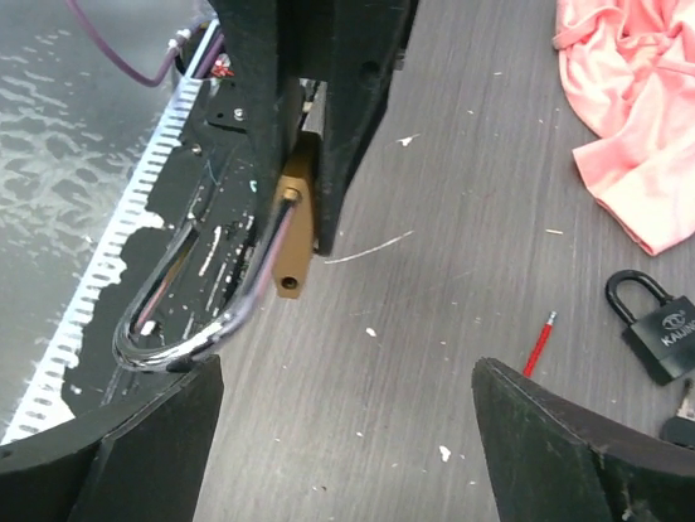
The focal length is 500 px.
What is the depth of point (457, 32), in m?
0.51
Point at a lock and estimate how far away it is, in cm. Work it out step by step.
Pixel: (675, 339)
Endpoints: (627, 342), (688, 299)
Apparent size = sqrt((688 - 627)^2 + (342 - 299)^2) = 75 px
Real size ≈ 5.4 cm
Depth = focal length * real size / apparent size = 500 * 5.4 / 75 = 36.0 cm
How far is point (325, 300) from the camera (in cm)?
40.6
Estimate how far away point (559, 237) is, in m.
0.41
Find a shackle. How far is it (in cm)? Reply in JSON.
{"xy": [630, 274], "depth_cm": 38.9}
